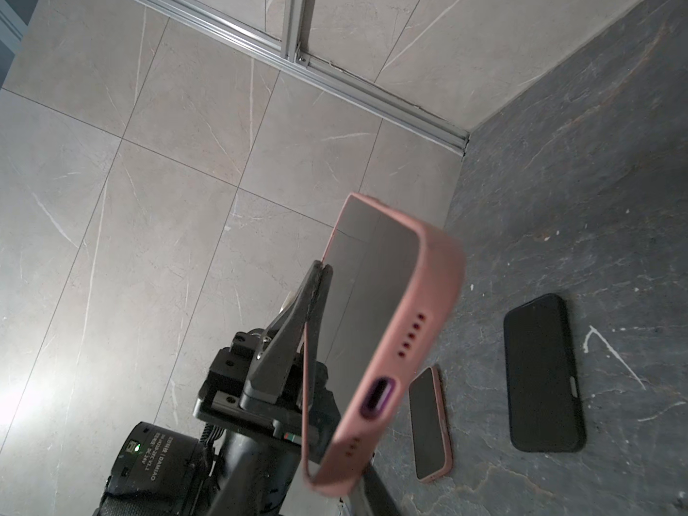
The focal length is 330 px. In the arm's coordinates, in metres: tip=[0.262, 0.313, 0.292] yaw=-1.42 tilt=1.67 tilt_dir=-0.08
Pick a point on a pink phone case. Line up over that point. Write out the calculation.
Pink phone case: at (429, 292)
Where the gripper would land: right of the picture
Offset right in the picture ~ 0.060 m (measured parallel to the ground, though from here the point appears left of the landing spot)
Offset up in the picture ~ -0.018 m
Picture right, in the arm's axes = (cos(yaw), sin(yaw)) = (cos(-1.42), sin(-1.42)) = (0.150, -0.989)
Picture up, in the arm's axes = (-sin(yaw), cos(yaw)) = (0.989, 0.150)
Move = offset right * picture right + offset up * picture up = 0.060 * (0.150, -0.989) + (-0.018) * (0.989, 0.150) = (-0.009, -0.062) m
Goal = tip + move = (0.262, 0.313) + (-0.009, -0.062) = (0.253, 0.251) m
Distance to move = sqrt((-0.009)**2 + (-0.062)**2) = 0.063 m
Lined up before moving (within 0.02 m)? 0.063 >= 0.02, so no
